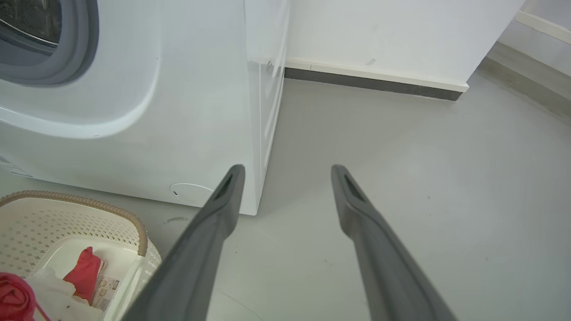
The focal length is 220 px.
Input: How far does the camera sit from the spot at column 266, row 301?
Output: Close to 16.0 inches.
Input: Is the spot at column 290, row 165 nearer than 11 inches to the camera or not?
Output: no
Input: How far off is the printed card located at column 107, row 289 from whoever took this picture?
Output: Roughly 15.3 inches.
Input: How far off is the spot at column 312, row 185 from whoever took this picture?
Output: It's 22.4 inches away.
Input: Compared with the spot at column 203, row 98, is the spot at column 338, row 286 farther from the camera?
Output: yes
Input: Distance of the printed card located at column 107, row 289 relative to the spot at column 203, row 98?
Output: About 16.6 inches apart.
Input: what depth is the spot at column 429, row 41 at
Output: The camera is 26.7 inches from the spot at column 429, row 41.
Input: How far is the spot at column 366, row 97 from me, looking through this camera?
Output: 32.1 inches from the camera.
